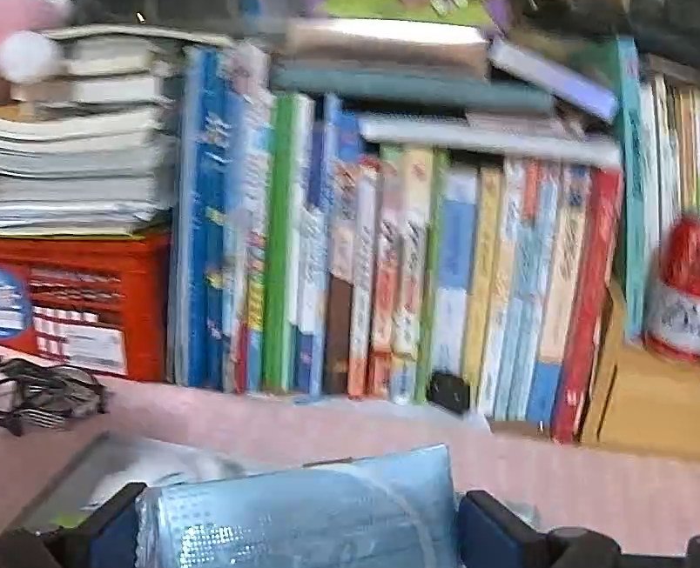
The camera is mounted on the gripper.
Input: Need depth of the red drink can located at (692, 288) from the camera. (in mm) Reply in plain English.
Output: About 440 millimetres.
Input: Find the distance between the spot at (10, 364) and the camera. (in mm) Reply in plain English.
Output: About 497 millimetres.
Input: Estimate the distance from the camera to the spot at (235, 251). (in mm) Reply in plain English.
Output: Roughly 520 millimetres.
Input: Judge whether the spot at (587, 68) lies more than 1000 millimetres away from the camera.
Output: No.
